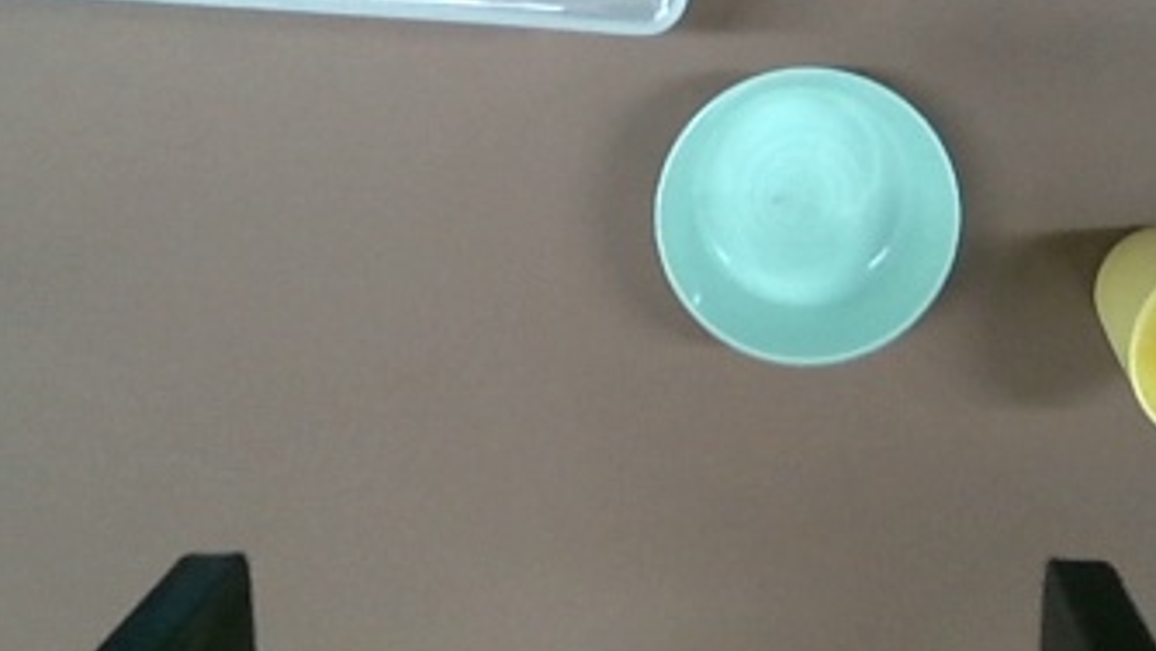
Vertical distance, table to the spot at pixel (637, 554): 0.000m.
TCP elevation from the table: 0.410m.
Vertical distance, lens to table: 0.561m.
